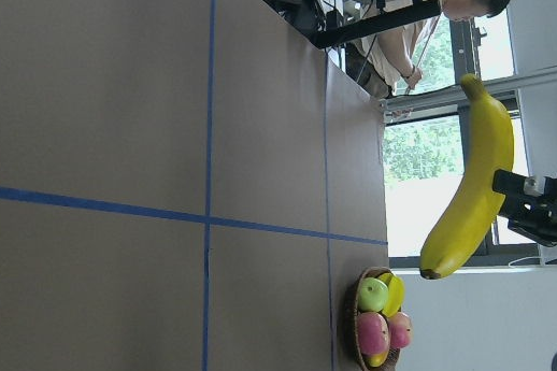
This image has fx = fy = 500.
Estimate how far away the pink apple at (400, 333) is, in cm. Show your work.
Physical span ≈ 7.5 cm
Endpoints: (398, 312), (402, 347)
Span in the image = √((402 − 398)² + (347 − 312)²) = 35 px
Distance = focal length × physical span / span in the image = 500 × 7.5 / 35 = 107.1 cm
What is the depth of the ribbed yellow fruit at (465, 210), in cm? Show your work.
Physical span ≈ 18.1 cm
Endpoints: (451, 273), (492, 97)
Span in the image = √((492 − 451)² + (273 − 97)²) = 181 px
Distance = focal length × physical span / span in the image = 500 × 18.1 / 181 = 50.0 cm
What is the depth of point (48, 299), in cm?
45.2
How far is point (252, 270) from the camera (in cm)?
75.1
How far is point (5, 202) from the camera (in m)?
0.427
